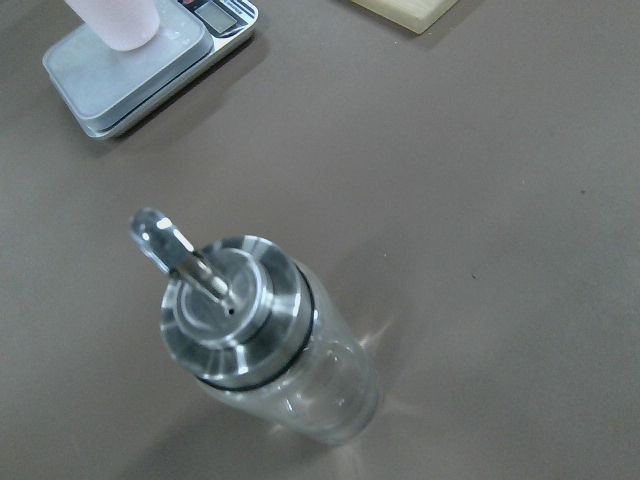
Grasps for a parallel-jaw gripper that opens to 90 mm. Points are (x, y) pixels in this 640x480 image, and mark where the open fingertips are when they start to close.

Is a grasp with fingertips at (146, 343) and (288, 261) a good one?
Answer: Yes

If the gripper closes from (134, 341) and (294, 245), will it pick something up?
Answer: Yes

